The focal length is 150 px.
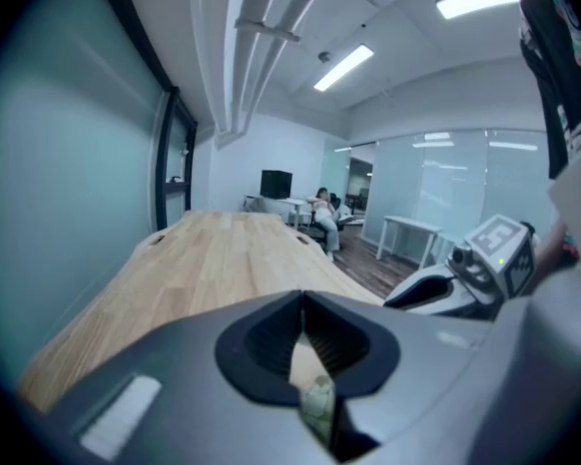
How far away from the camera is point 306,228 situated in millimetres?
3576

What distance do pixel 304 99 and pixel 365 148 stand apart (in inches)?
83.84

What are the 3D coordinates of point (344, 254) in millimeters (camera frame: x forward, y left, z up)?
(2590, -968, -413)

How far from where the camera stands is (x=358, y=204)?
13.770ft

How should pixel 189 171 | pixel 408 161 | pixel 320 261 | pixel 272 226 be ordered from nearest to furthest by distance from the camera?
pixel 320 261 → pixel 272 226 → pixel 189 171 → pixel 408 161

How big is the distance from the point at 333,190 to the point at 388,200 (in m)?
1.561

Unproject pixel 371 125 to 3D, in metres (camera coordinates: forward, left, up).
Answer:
(2.876, -2.004, 2.639)

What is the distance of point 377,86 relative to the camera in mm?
2033

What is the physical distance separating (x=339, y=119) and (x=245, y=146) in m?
2.751

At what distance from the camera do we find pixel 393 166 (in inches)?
101.77

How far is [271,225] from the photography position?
1.018 metres

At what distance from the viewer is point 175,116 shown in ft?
3.508

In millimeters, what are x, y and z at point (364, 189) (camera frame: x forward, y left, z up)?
(4044, -2211, 1273)

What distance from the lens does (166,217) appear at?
45.29 inches

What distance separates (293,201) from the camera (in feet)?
8.742

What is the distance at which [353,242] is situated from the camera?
3227 mm

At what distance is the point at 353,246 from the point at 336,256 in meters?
0.754

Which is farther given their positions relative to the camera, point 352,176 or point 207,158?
point 352,176

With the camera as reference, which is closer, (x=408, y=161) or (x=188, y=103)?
(x=188, y=103)

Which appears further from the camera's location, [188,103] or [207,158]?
[207,158]

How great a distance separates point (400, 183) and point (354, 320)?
342.8 cm

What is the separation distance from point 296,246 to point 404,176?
3.031 metres

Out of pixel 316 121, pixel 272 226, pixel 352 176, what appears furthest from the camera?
pixel 352 176
